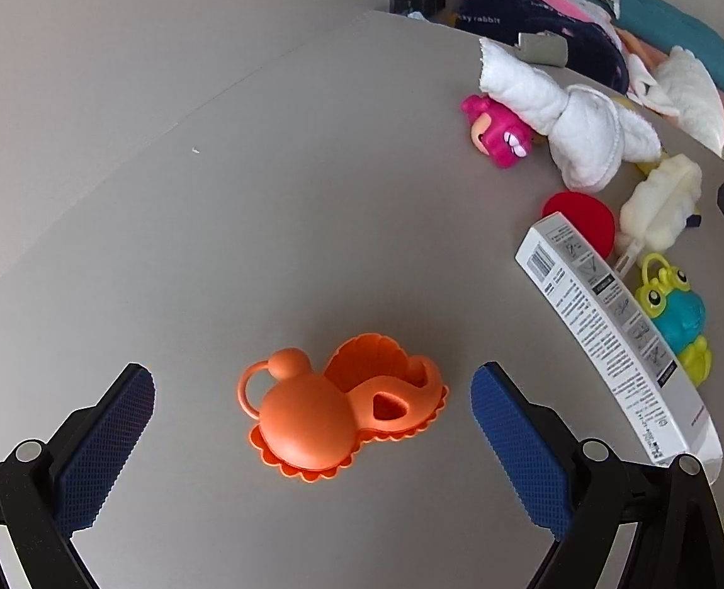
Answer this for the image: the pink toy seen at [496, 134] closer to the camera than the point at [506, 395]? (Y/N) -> N.
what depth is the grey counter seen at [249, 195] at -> 9.0 inches.
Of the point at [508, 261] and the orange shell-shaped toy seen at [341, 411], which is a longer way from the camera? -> The point at [508, 261].
